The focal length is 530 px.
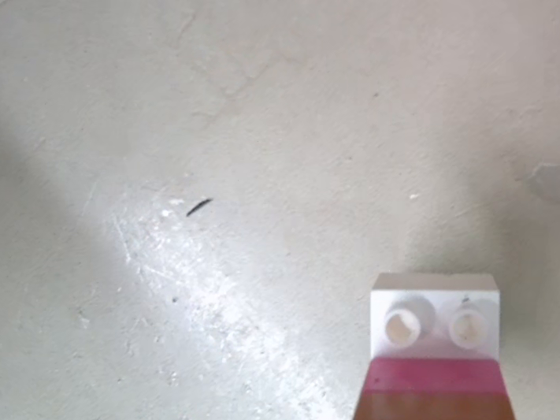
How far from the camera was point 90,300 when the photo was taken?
0.767ft

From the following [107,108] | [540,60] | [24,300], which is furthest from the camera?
[24,300]

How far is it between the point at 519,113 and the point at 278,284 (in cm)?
10.6

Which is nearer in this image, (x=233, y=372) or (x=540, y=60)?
(x=540, y=60)

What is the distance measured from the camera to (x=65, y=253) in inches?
9.19

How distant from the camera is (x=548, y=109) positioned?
0.17m

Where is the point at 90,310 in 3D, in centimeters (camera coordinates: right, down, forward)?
(-6.8, 3.7, 23.5)

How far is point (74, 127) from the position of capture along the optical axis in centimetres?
22.4

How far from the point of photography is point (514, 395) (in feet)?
0.60

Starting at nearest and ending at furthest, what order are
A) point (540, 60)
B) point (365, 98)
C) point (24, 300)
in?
1. point (540, 60)
2. point (365, 98)
3. point (24, 300)

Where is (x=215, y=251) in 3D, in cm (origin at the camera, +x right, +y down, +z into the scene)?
(-2.1, 1.5, 21.4)

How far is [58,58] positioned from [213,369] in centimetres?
12.0

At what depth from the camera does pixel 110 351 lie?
23.5cm

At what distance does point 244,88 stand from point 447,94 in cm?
7.2

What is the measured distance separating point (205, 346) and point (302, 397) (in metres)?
0.04

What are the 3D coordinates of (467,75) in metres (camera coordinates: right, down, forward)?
(0.064, -0.043, 0.173)

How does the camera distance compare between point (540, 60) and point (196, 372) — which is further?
point (196, 372)

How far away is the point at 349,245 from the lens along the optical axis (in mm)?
197

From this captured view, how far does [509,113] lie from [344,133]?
5.9 centimetres

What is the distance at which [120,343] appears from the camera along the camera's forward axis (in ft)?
0.76

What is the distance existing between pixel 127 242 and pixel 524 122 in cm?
15.3

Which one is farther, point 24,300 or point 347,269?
point 24,300

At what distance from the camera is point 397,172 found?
0.612 feet
